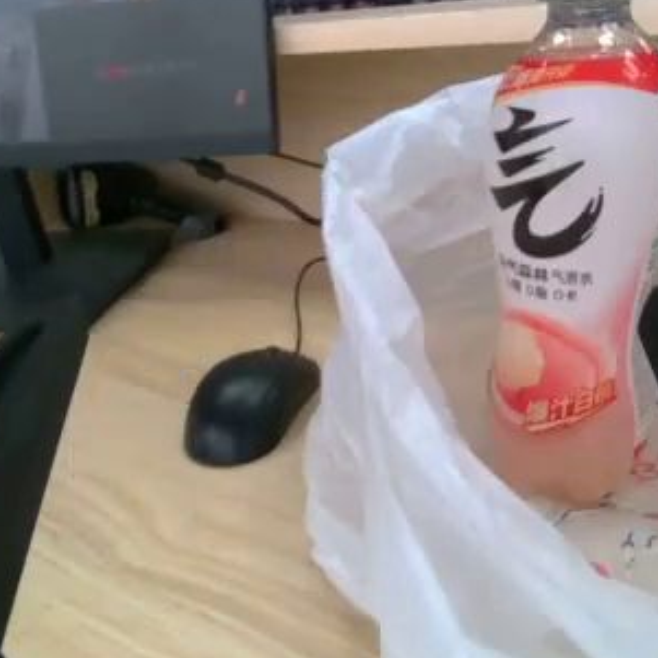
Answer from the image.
> Determine the distance from the black mouse at [259, 385] to the bottle at [589, 154].
1: 38.9 cm 2: 19.8 cm 3: 10.1 cm 4: 76.1 cm
2
> How wide do my fingers need to spread to hold the black mouse at [259, 385]?
1: 5.2 cm 2: 10.6 cm 3: 1.3 cm 4: 2.6 cm
1
> How long is the black mouse at [259, 385] in actual size?
1: 1.6 cm 2: 7.5 cm 3: 0.7 cm 4: 3.4 cm
2
